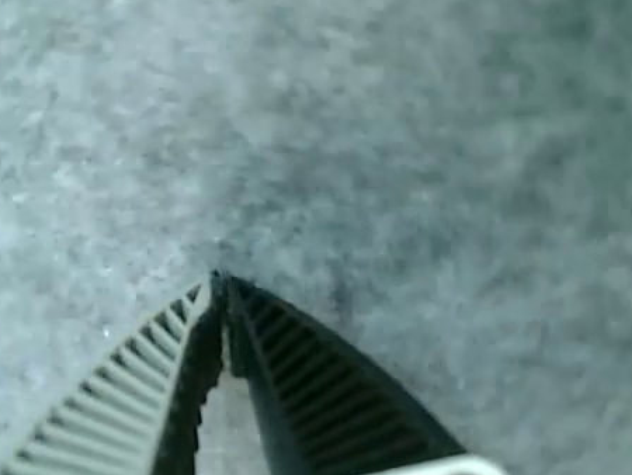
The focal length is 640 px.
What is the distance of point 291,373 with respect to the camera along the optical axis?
0.101 metres

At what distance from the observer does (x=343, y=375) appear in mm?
100

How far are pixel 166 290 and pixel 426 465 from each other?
71 millimetres

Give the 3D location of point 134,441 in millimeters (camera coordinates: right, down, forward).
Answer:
(-23, 26, 83)

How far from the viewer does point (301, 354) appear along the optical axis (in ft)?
0.339

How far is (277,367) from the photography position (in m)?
0.102

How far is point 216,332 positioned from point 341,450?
0.039 m

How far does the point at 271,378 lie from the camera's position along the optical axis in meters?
0.099

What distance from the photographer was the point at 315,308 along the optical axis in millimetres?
133

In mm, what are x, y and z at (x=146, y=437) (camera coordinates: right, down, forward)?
(-22, 26, 83)

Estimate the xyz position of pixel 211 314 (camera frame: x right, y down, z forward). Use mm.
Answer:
(-19, 14, 113)

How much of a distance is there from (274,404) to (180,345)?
0.058 ft

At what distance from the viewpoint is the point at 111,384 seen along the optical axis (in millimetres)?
93

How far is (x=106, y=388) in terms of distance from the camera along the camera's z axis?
0.299ft

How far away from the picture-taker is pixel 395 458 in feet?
0.276
